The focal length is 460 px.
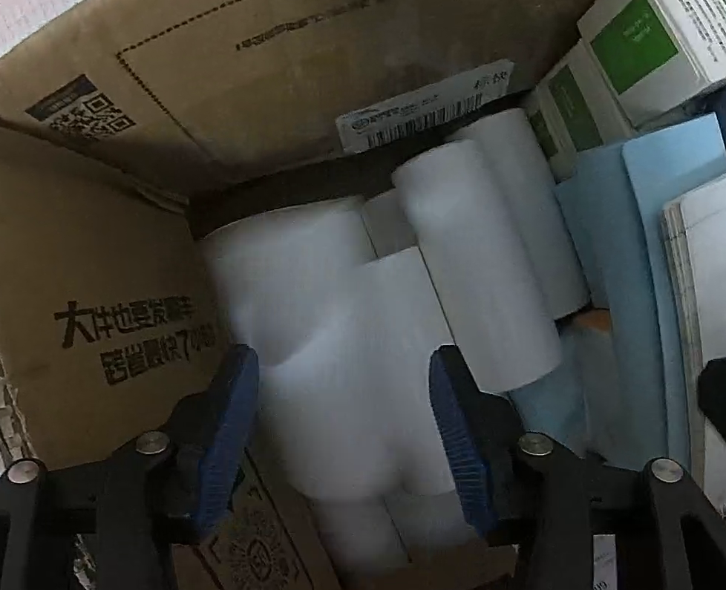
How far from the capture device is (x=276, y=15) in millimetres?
104

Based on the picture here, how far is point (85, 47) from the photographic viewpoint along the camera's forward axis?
0.278 ft

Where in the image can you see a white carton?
[686, 21]

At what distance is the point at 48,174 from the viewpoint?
0.372 feet

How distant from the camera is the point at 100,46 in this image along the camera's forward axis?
0.087 metres

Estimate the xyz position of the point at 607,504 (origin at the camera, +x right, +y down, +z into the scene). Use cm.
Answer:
(4.5, 4.1, 7.1)

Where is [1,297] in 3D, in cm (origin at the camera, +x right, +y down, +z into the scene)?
(-8.9, 0.4, 8.7)

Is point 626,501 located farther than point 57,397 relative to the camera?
No

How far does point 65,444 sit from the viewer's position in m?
0.094

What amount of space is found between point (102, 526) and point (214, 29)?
114 millimetres

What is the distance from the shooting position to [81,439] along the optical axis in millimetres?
100

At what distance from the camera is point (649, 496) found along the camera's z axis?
0.217 ft

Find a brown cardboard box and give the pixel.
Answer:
(152, 341)

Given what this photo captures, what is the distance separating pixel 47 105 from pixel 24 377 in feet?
0.240

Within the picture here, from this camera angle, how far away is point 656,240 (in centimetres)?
11.7

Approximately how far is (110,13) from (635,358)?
185 mm

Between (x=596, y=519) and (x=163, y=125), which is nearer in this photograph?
(x=596, y=519)

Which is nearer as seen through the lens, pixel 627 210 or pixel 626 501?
pixel 626 501

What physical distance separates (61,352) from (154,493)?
6.3 cm
